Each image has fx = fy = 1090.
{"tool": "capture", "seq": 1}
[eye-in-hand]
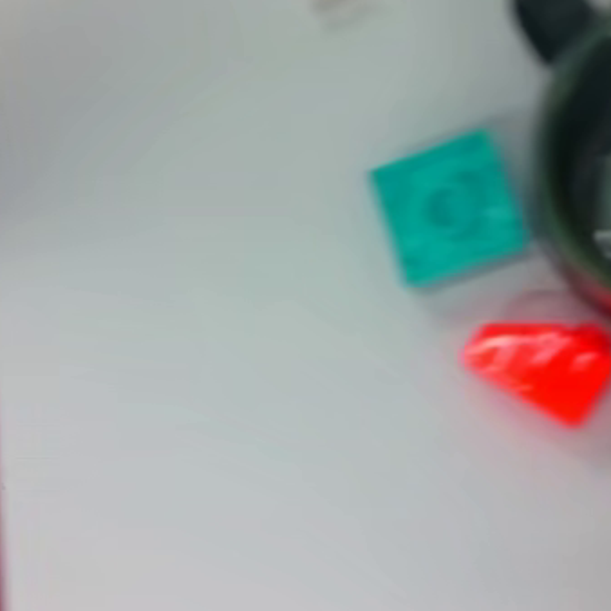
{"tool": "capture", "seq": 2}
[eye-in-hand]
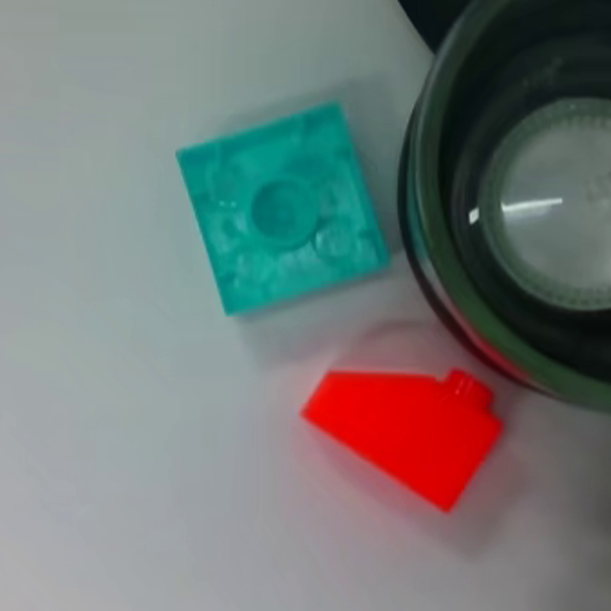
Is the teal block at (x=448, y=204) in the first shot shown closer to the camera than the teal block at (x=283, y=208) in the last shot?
no

